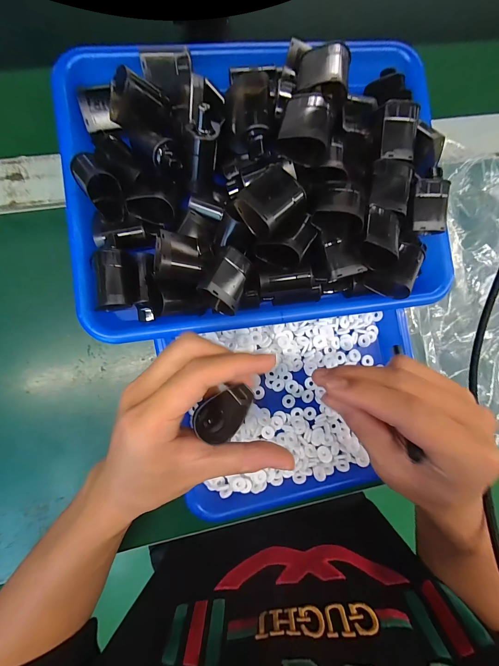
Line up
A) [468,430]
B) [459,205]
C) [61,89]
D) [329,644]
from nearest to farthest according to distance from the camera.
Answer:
[468,430], [329,644], [61,89], [459,205]

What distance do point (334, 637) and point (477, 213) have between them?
1.358 ft

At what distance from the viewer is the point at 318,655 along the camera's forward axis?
19.8cm

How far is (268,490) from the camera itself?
27.8 centimetres

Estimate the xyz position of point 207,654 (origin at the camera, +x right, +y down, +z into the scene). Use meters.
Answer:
(-0.032, 0.243, 0.211)

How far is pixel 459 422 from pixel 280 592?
1.080 feet

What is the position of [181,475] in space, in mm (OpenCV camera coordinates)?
(-39, 81, 159)

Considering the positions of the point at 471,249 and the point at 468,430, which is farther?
the point at 471,249

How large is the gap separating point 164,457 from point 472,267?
1.161ft

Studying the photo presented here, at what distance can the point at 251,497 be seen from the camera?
27.3 cm

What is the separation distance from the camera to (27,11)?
1436mm

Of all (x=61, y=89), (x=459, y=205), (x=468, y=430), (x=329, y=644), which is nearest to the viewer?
(x=468, y=430)

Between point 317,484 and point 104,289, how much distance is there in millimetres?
262

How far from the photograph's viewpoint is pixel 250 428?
0.899 feet

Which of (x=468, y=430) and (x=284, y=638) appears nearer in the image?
(x=468, y=430)

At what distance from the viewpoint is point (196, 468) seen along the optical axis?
0.16 m

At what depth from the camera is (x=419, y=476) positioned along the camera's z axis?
0.16m

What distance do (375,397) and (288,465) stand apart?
0.06 meters

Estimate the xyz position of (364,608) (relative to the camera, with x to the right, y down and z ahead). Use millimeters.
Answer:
(94, 224, 227)

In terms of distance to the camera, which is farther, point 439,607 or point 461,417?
point 439,607

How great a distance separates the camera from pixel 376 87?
0.27m

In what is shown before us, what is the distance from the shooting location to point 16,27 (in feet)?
4.80

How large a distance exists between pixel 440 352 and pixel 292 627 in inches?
11.11
